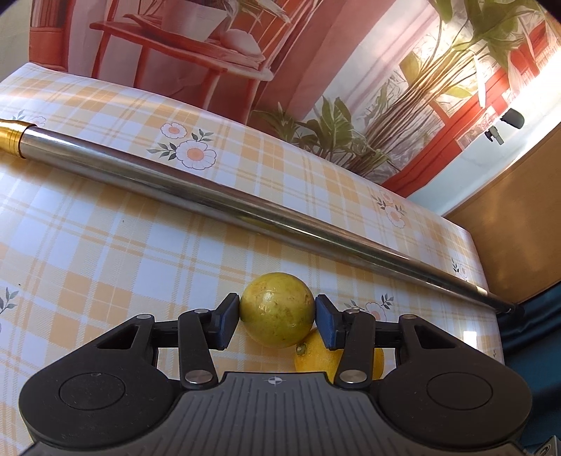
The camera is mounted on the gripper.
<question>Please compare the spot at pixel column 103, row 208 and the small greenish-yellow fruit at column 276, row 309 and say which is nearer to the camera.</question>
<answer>small greenish-yellow fruit at column 276, row 309</answer>
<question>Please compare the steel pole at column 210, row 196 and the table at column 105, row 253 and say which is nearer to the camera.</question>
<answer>table</answer>
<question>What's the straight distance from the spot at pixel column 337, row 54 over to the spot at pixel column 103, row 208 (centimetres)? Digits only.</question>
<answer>50.2</answer>
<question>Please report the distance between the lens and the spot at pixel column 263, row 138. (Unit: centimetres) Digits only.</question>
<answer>29.9</answer>
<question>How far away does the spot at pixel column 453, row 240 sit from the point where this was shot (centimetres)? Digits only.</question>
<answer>41.4</answer>
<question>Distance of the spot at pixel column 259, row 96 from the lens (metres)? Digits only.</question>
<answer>0.529</answer>
